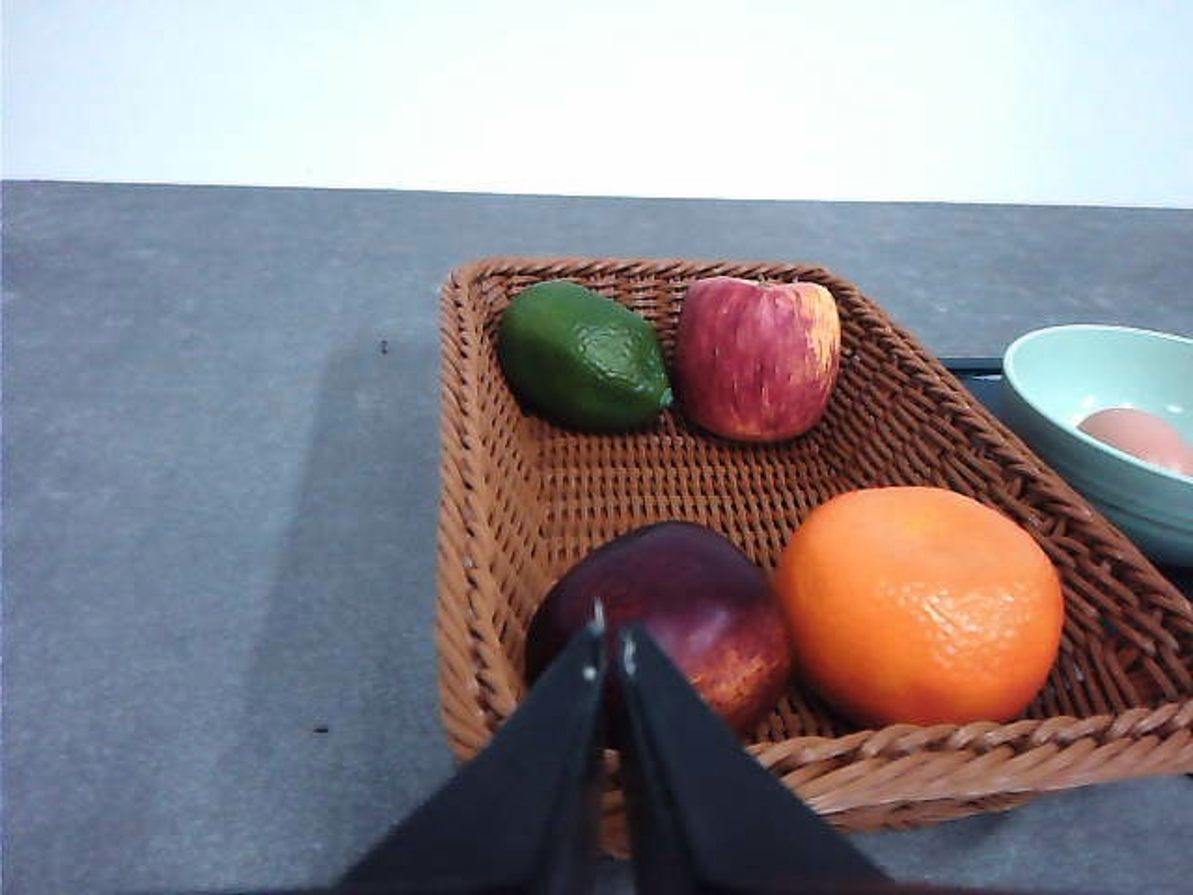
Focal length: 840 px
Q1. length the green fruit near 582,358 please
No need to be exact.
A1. It comes to about 8 centimetres.

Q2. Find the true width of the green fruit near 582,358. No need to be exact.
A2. Looks like 6 centimetres.

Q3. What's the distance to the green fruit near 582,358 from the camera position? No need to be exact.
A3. The green fruit near 582,358 sits about 35 centimetres away.

